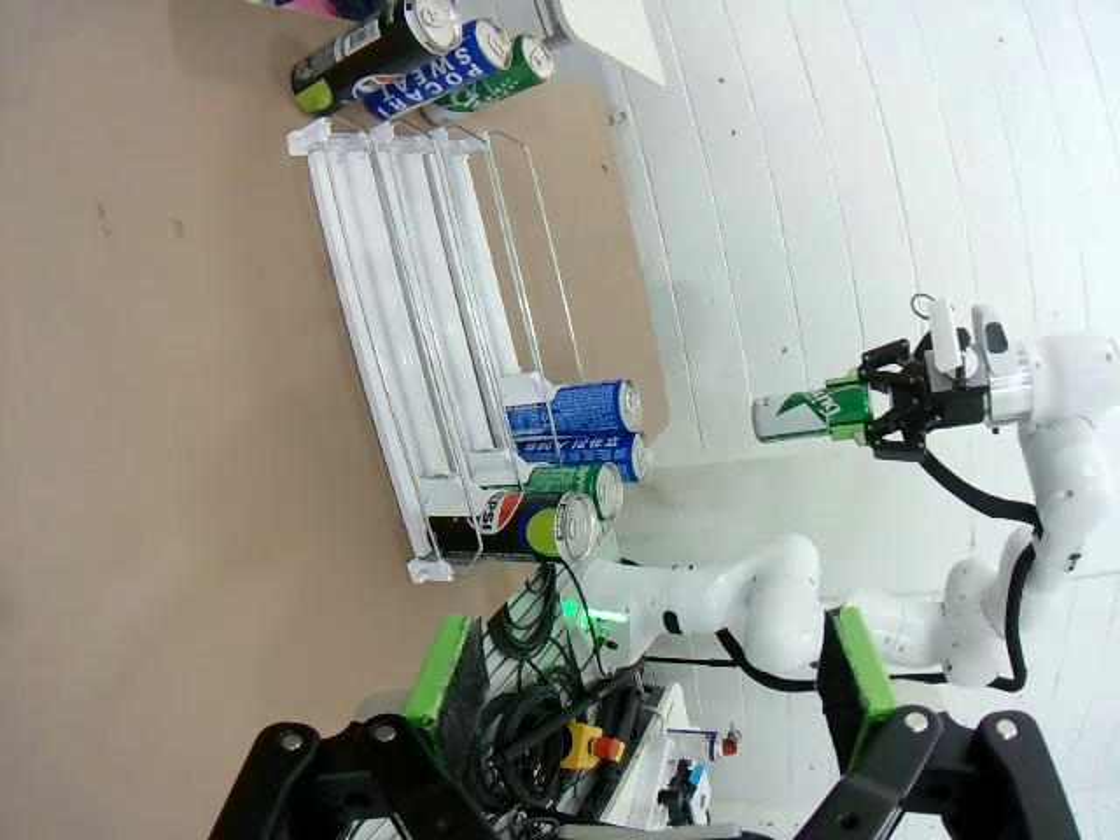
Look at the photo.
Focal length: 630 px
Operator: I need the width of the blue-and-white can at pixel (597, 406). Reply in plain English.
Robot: A gripper closing on the blue-and-white can at pixel (597, 406) needs an opening of about 1.9 in.
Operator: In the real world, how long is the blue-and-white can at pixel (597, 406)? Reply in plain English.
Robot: Measured along its longest side, the blue-and-white can at pixel (597, 406) is about 5.3 in.
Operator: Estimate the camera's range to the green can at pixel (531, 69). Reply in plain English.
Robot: The green can at pixel (531, 69) sits 19.9 in from the camera.
